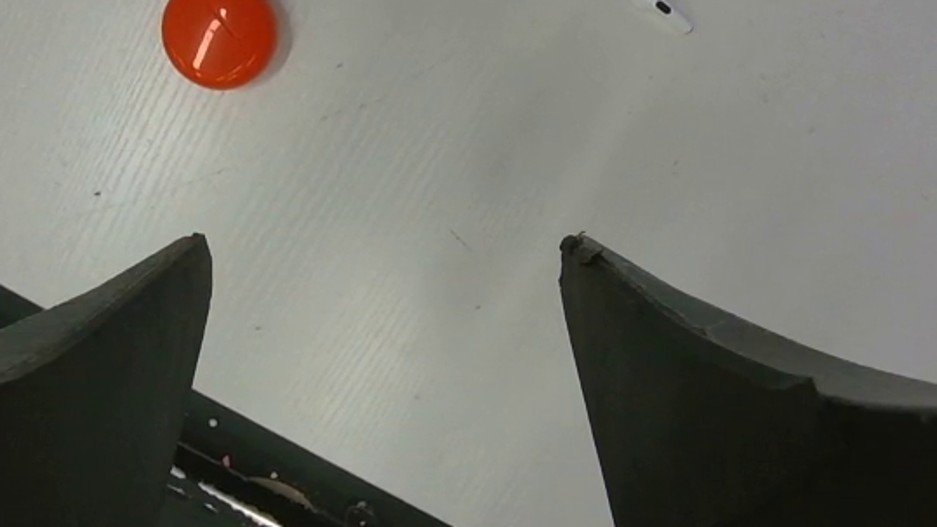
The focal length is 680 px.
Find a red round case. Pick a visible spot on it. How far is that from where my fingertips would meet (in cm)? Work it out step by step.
Where the fingertips would meet: at (384, 249), depth ≈ 14.9 cm
Red round case: at (219, 30), depth ≈ 28.2 cm
Ahead = object depth − fingertip depth = 28.2 − 14.9 = 13.3 cm
Right of the fingertips ≈ -7.0 cm
Down from the fingertips ≈ -7.6 cm
Distance = √(ahead² + right² + down²) = √(13.3² + (-7.0)² + (-7.6)²) = 16.8 cm
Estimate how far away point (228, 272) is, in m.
0.32
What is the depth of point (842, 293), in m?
0.31
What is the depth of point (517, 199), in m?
0.31
